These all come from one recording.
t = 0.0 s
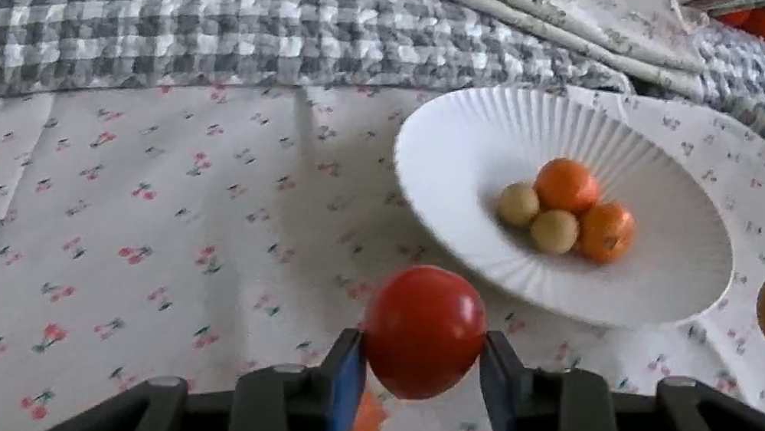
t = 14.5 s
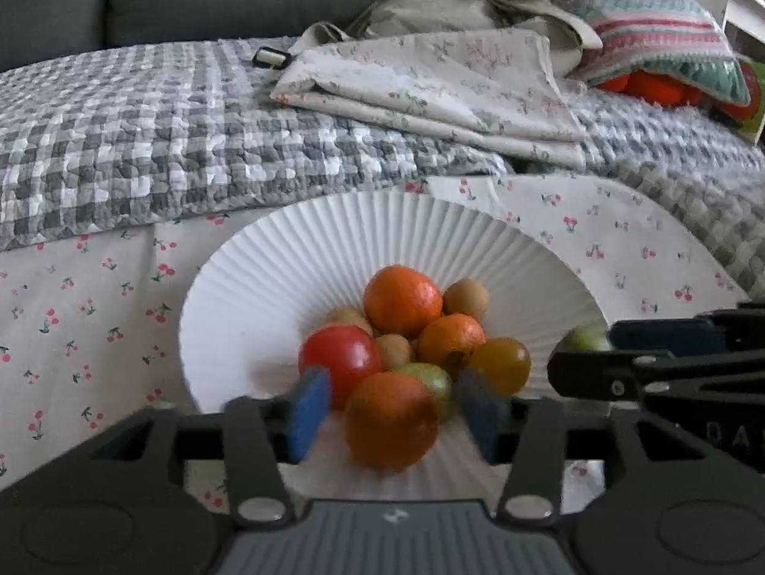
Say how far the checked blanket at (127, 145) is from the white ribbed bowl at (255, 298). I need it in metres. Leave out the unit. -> 0.201
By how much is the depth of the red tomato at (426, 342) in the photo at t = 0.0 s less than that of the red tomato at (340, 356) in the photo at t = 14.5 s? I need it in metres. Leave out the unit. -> 0.053
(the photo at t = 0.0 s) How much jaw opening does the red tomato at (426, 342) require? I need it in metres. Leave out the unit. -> 0.033
